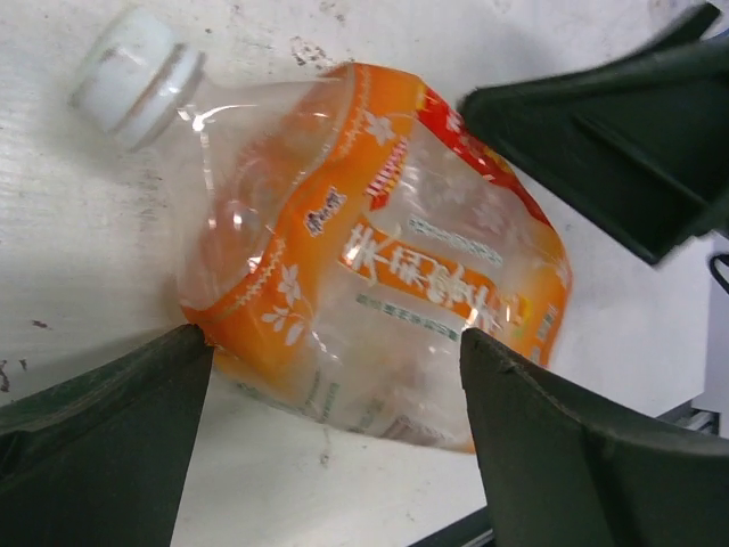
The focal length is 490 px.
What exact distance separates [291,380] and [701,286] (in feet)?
2.127

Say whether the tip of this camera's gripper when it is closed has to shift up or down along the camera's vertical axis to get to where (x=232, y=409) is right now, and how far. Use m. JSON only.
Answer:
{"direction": "down", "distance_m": 0.031}

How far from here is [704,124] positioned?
0.159 m

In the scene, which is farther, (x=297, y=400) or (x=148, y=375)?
(x=297, y=400)

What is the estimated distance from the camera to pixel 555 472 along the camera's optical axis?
78 mm

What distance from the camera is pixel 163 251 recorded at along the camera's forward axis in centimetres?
15.9

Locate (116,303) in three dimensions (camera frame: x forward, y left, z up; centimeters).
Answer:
(15.0, 7.7, -0.9)

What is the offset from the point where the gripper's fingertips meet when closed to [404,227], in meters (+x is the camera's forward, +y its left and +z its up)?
(0.007, -0.023, 0.033)

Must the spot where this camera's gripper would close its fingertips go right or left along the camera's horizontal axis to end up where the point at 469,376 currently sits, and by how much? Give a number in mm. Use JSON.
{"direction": "right", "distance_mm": 39}

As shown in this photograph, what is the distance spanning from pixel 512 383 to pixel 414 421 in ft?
0.201

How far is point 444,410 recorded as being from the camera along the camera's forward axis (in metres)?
0.162

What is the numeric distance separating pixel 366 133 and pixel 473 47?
163 mm

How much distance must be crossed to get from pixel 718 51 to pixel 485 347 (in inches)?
4.61

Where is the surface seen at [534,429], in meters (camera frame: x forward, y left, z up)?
(0.087, -0.030, -0.027)

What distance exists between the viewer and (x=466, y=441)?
0.554ft

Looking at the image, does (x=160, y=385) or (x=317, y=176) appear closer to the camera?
(x=160, y=385)

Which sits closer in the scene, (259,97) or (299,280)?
(299,280)

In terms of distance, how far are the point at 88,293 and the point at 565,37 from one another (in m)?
0.345

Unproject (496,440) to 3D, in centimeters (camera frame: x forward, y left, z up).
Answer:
(11.1, -2.9, -3.7)

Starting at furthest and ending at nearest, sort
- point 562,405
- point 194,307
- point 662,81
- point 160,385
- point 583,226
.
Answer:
point 583,226, point 662,81, point 194,307, point 160,385, point 562,405

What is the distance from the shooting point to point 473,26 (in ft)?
0.889

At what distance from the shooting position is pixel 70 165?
140 millimetres

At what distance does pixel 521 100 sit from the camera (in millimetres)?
166

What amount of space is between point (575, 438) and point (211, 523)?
150 millimetres

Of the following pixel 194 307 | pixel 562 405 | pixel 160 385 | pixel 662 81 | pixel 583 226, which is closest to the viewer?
pixel 562 405

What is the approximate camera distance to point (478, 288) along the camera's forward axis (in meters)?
0.176

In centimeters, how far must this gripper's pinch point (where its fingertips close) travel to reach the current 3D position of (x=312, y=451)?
8.0
